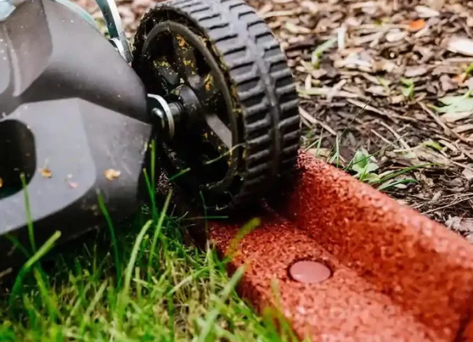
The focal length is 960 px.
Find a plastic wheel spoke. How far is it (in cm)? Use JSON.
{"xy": [184, 57], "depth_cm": 78.5}
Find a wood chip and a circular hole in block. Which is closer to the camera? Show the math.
Wood chip: pixel (367, 107), depth ≈ 103.0 cm
Circular hole in block: pixel (309, 271), depth ≈ 76.9 cm
Depths: 76.9 < 103.0
Closer to the camera: circular hole in block
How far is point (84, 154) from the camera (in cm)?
70.7
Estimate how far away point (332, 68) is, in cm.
112.7
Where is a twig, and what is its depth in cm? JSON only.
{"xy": [316, 121], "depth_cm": 101.7}
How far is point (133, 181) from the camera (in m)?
0.716
